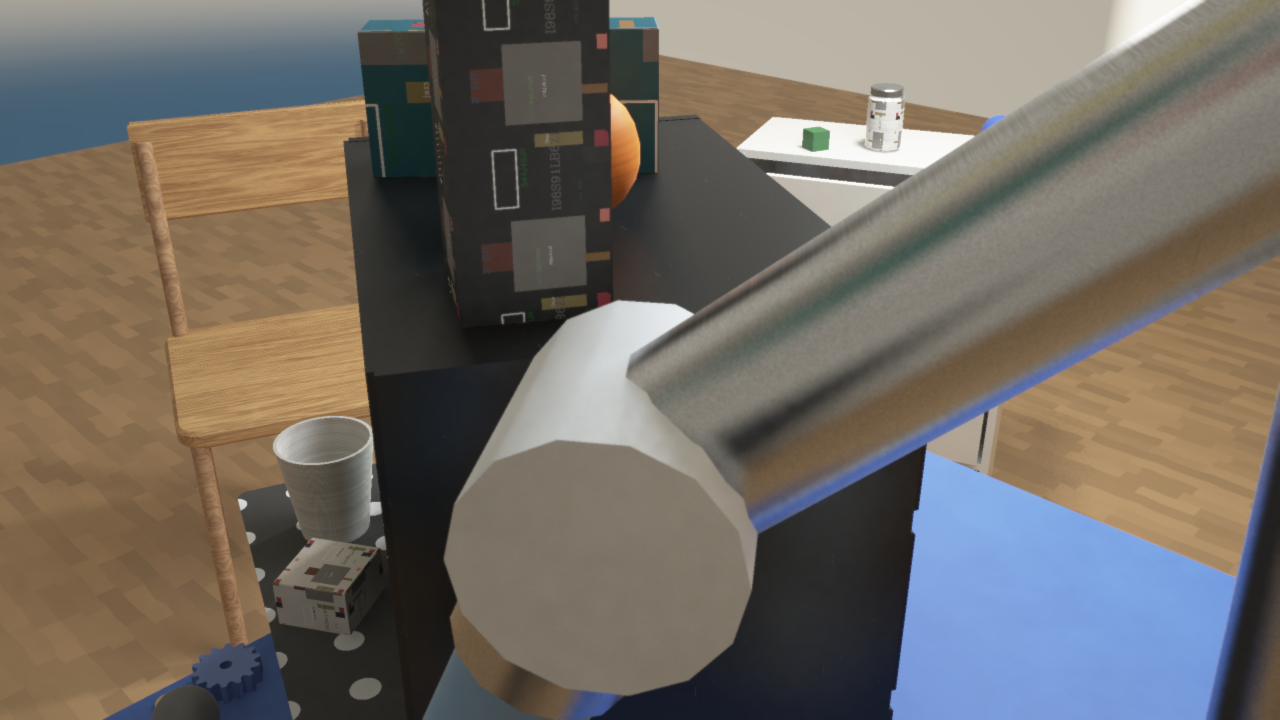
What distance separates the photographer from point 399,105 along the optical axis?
0.678 meters

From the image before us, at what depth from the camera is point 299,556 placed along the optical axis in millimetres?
898

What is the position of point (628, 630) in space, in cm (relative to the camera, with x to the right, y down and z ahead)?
(-0.3, 7.4, 31.1)

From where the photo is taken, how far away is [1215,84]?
0.821 ft

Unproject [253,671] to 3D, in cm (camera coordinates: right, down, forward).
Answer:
(-27.9, 22.5, 82.3)

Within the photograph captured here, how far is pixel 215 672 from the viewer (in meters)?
0.816

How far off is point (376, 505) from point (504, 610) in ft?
2.464

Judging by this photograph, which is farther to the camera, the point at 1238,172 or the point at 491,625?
the point at 491,625

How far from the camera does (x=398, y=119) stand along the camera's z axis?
682mm

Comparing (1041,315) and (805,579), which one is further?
(805,579)

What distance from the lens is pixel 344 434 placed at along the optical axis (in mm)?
1004

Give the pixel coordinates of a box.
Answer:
(329,586)

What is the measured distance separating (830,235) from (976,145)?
0.043 metres

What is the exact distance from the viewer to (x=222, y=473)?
2.525 meters

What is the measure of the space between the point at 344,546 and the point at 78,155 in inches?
178.60

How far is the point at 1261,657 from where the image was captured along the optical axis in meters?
0.326

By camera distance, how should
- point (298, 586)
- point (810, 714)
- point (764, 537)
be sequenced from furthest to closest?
point (298, 586)
point (810, 714)
point (764, 537)

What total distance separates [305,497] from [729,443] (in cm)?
72.5

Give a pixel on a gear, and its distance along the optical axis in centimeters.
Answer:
(228, 672), 81.6 centimeters
